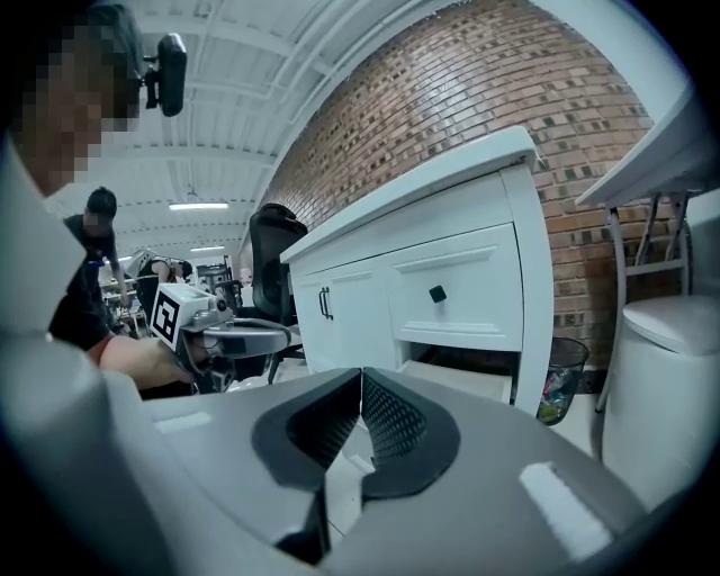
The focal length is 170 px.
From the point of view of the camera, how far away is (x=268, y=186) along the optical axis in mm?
2519

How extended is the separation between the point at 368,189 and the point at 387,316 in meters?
0.865

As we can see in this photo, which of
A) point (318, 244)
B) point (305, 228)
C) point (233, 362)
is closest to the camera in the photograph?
point (233, 362)

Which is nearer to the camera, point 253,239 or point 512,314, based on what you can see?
point 512,314

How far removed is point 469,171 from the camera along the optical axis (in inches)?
8.68

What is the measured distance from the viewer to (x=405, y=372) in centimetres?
40.2

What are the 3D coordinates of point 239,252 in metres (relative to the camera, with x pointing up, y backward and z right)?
(0.948, -4.112, -3.395)

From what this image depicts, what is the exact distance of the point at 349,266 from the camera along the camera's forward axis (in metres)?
0.513

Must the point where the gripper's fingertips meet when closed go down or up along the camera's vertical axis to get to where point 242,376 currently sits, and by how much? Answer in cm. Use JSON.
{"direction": "down", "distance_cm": 9.1}

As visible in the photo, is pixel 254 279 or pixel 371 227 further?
pixel 254 279

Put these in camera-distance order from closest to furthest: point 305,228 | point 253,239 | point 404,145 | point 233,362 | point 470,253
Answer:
1. point 233,362
2. point 470,253
3. point 404,145
4. point 253,239
5. point 305,228

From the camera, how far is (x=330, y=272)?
593 mm

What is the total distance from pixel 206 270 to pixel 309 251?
486.5 centimetres

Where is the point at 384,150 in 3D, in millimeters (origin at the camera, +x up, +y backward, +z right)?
(791, -827, 135)

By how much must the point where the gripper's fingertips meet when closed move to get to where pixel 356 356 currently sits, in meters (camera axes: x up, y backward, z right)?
(-0.188, -0.459, -0.010)

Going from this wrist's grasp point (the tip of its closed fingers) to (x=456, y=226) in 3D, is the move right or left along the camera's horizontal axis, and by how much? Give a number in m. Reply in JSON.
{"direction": "right", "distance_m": 0.181}

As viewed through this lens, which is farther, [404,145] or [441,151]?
[404,145]

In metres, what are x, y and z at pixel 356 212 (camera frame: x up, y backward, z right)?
(0.187, -0.406, -0.012)

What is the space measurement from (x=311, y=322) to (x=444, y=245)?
673 millimetres

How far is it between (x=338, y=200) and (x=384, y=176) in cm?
44.9

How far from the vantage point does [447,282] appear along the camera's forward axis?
30.8 centimetres

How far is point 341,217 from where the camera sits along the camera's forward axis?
1.474 feet

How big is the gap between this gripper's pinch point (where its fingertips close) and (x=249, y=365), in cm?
21.4

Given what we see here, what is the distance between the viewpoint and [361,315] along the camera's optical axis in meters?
0.507

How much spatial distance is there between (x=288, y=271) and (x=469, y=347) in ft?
3.380

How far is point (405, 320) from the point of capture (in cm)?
39.4
